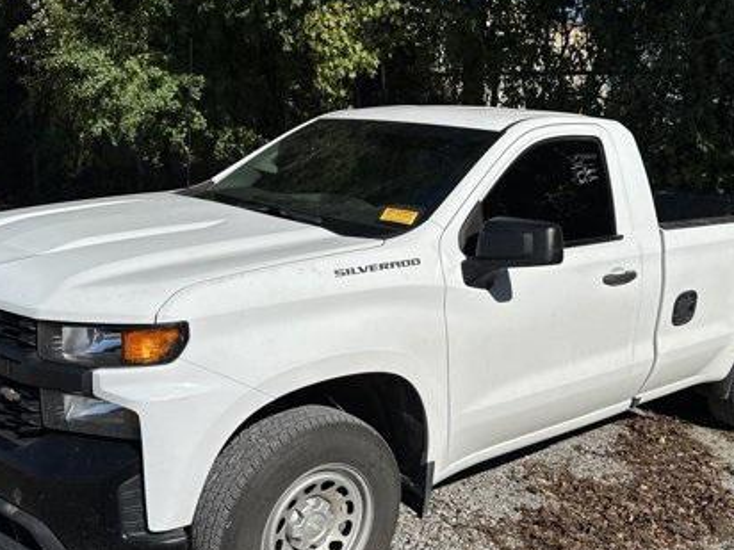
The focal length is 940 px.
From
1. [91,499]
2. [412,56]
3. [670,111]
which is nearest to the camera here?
[91,499]

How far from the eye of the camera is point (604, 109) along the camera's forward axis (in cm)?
790

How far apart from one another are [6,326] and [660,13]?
6.06 meters

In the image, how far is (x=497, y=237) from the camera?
3.31 metres

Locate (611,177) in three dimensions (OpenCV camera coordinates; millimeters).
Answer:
(1102, -440, 4171)

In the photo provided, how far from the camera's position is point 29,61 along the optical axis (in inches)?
400

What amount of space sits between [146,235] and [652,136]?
16.5ft

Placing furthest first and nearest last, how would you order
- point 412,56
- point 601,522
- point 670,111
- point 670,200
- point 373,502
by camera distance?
point 412,56
point 670,111
point 670,200
point 601,522
point 373,502

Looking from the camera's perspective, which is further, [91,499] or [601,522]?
[601,522]

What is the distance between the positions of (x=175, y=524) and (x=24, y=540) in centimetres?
52

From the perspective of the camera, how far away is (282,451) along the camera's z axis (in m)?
2.98

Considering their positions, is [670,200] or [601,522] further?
[670,200]

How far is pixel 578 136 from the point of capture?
163 inches

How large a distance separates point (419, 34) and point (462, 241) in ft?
18.4

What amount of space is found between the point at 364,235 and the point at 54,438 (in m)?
1.29

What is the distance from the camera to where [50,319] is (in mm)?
2812

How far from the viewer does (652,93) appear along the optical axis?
7242 millimetres

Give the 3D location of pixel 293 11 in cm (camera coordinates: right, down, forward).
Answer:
(-65, -235, 841)

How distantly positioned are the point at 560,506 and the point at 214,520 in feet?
6.44

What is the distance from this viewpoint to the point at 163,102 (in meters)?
9.02

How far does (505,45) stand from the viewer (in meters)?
8.72

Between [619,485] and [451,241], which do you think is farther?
[619,485]

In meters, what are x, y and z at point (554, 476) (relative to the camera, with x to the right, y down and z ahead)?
(0.93, 1.00, 4.60)
